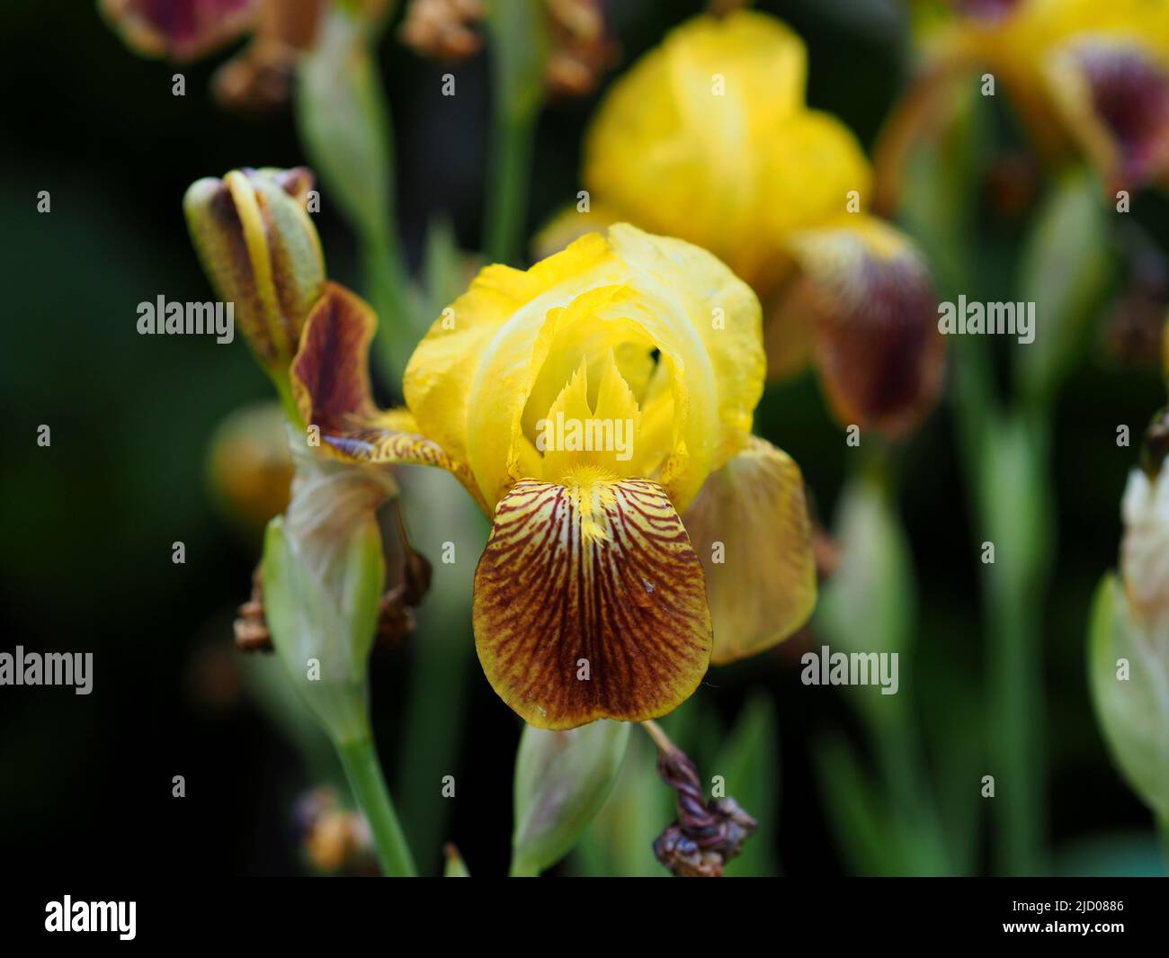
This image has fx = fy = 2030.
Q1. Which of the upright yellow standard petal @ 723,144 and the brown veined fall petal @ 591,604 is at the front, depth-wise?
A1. brown veined fall petal

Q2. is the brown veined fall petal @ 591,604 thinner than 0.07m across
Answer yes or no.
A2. Yes.

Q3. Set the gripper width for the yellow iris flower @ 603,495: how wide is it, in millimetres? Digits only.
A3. 93

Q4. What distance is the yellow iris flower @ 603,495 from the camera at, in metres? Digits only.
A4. 0.405

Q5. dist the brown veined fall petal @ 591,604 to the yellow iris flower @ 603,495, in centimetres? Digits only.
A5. 2.4

